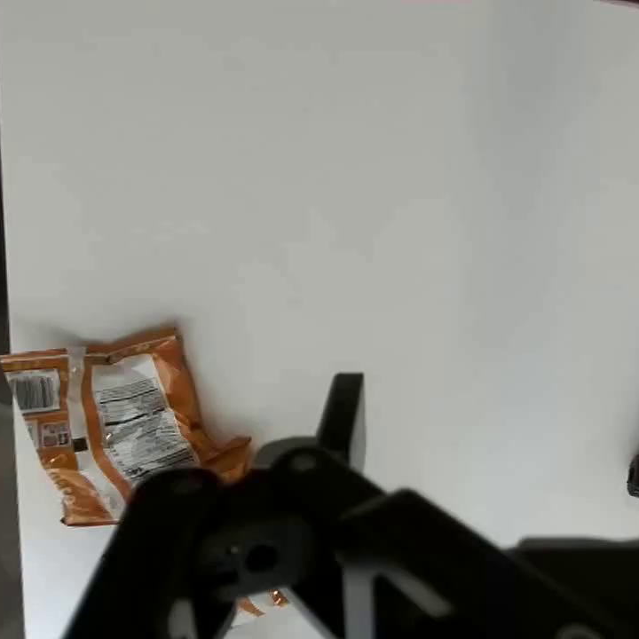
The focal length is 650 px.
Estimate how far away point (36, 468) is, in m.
0.543
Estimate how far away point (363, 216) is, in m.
0.420
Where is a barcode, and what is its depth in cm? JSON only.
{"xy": [35, 384], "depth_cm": 48.1}
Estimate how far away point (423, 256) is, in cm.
42.1
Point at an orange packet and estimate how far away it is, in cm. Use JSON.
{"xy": [106, 400], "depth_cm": 47.5}
